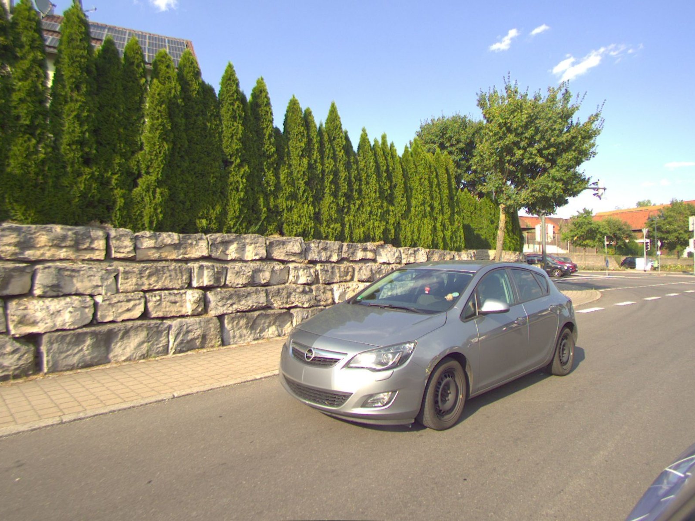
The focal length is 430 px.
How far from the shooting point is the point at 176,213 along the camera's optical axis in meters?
7.24

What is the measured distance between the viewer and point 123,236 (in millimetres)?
6330

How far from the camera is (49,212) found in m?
5.88

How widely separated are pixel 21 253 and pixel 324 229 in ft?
18.8

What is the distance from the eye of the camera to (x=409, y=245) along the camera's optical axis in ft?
38.9

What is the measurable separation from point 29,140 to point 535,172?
15.7 meters

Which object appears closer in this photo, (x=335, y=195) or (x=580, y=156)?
(x=335, y=195)

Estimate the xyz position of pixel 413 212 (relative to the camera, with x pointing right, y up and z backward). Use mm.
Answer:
(1892, 1347, -12504)

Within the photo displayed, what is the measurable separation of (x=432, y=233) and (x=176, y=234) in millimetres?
8160

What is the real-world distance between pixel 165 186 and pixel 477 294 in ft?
17.3

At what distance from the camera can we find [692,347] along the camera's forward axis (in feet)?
24.7

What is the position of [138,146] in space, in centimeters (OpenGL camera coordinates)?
(-343, 181, -694)

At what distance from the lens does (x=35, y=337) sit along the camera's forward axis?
542 centimetres

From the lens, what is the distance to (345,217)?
10.4 m

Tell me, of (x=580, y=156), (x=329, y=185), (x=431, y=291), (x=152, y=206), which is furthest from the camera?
(x=580, y=156)

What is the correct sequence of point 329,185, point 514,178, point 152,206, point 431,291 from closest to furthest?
point 431,291 < point 152,206 < point 329,185 < point 514,178

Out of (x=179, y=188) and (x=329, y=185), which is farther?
(x=329, y=185)

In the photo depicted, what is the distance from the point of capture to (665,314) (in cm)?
1154

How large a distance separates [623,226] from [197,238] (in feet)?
250

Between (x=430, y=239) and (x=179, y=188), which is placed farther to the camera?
(x=430, y=239)

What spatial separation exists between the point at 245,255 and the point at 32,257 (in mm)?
3315

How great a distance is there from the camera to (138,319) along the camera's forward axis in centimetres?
620

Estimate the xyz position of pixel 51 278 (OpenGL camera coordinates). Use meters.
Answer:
(-3.86, -0.22, -5.50)
